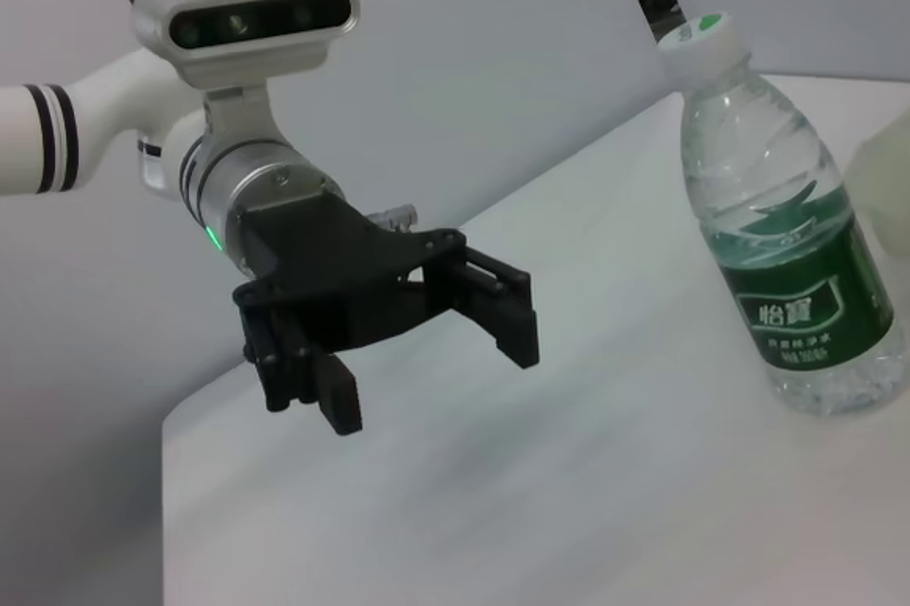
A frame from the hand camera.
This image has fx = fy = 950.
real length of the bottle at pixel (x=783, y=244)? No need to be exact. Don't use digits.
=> one hundred eighty-two millimetres
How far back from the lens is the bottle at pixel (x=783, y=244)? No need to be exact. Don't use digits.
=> three hundred eighty-eight millimetres
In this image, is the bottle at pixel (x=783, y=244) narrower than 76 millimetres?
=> yes
